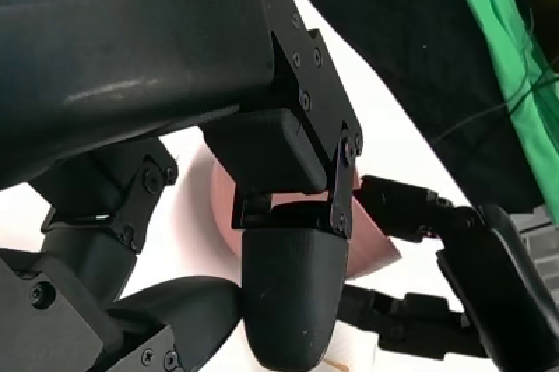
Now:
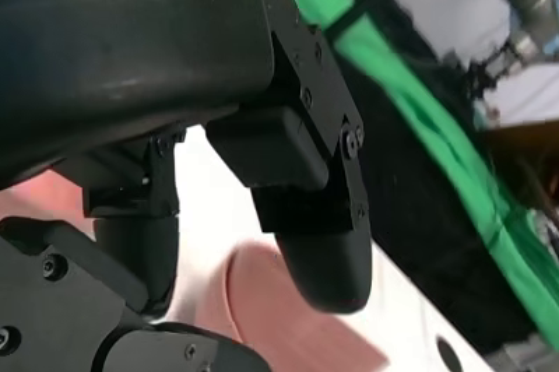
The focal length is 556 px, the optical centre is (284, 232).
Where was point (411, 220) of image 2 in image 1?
[436, 76]
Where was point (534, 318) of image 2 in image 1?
[543, 189]
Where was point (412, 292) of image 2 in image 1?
[427, 153]
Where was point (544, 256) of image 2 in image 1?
out of view
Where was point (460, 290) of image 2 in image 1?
[474, 154]
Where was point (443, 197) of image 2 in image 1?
[474, 54]
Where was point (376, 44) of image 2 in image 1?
out of view
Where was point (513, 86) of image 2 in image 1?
out of view
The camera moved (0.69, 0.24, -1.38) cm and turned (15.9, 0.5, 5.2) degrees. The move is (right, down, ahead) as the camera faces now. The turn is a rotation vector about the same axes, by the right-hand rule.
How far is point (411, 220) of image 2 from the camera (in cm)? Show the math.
In image 1: (436, 76)
Lens distortion: small
Without the rotation = (436, 76) rotated by (-15.9, -0.5, -5.2) degrees = (418, 222)
Disparity in x = 418 − 411 = 7 px, too small to triangulate
Estimated depth ≈ 94.8 cm
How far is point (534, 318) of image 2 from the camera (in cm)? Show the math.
In image 1: (543, 189)
Lens distortion: small
Without the rotation = (543, 189) rotated by (-15.9, -0.5, -5.2) degrees = (542, 321)
Disparity in x = 542 − 534 = 8 px, too small to triangulate
Estimated depth ≈ 101.9 cm
